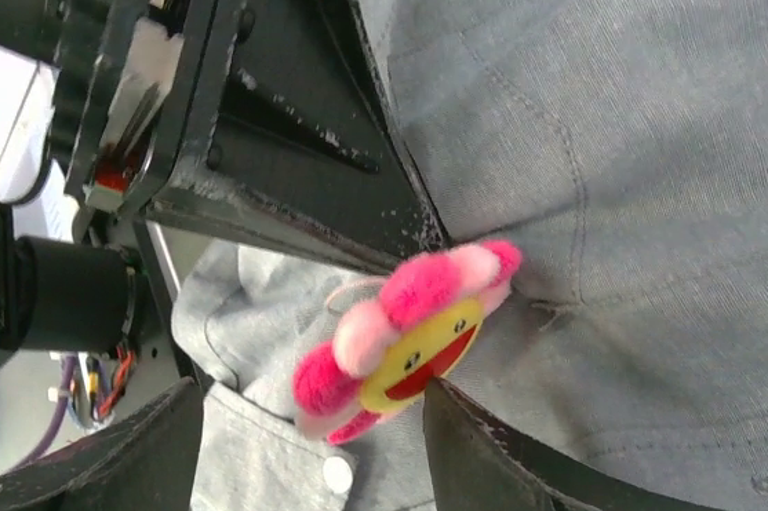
- sideways move to the garment at column 579, row 116: Right 72 millimetres.
- approach-axis distance from fingertips to the garment at column 579, row 116: 52 millimetres.
- lateral correction for the pink brooch at column 399, row 339: Right 21 millimetres.
- the pale button at column 337, row 470 lateral position vs fingertips: Right 7 millimetres.
